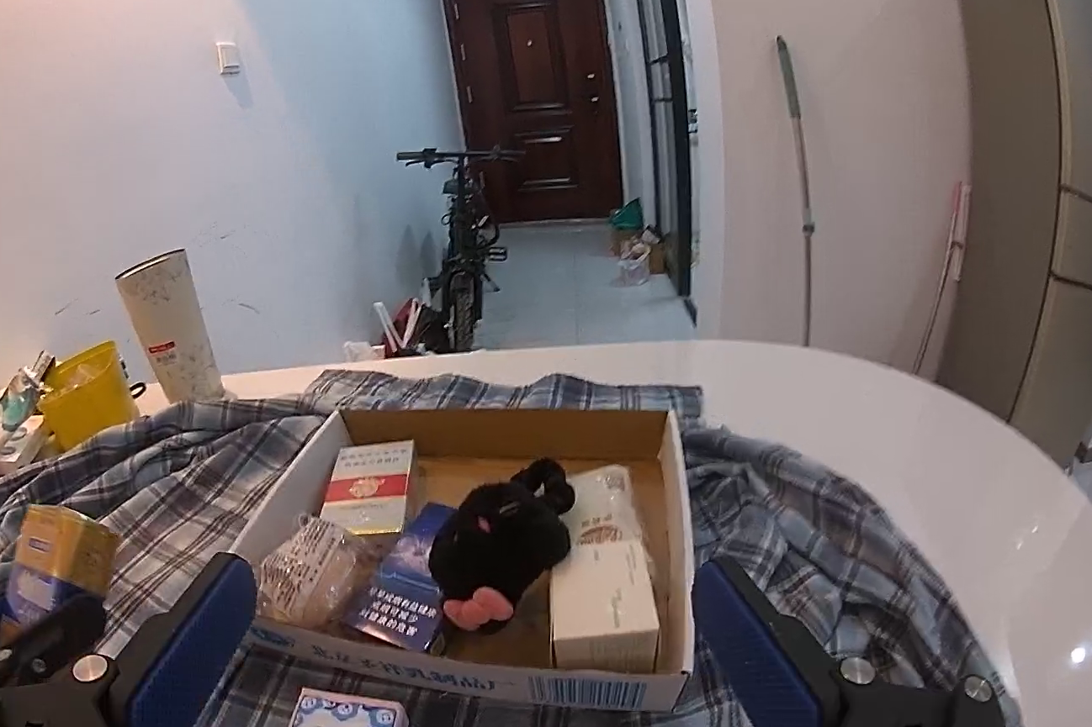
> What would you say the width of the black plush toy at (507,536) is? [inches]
1.9
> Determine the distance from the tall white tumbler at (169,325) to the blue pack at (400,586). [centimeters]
37.4
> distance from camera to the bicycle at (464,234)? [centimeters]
238.3
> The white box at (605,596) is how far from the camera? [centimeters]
19.5
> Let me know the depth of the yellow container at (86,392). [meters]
0.418
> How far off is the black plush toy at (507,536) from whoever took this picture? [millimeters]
217
